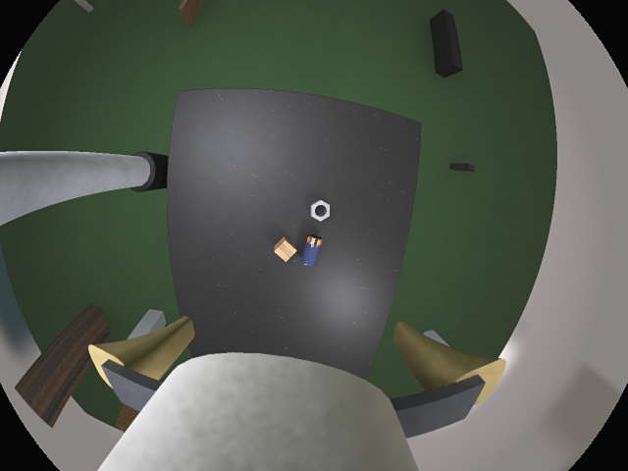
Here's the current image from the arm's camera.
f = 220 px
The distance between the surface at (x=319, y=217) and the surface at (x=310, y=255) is 82 mm.
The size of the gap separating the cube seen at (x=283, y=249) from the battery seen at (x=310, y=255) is 18 mm.
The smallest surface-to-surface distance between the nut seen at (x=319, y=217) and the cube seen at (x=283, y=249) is 71 mm.
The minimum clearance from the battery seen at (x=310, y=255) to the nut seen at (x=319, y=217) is 35 mm.
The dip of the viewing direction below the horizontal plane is 72°.
